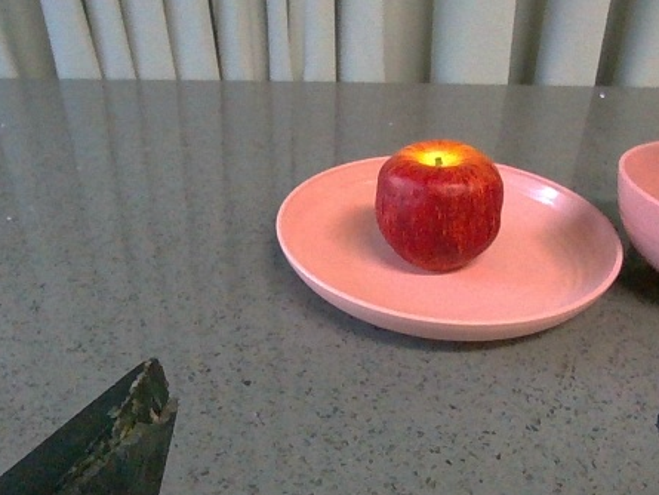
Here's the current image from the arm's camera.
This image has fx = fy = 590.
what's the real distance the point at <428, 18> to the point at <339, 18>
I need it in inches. approximately 4.4 inches
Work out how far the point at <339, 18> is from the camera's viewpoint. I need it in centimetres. approximately 68.9 centimetres
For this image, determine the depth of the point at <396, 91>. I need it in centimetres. approximately 70.3 centimetres
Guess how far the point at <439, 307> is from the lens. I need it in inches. approximately 12.2 inches
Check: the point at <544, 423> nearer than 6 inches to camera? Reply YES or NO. NO
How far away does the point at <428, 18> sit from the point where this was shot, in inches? approximately 28.0 inches
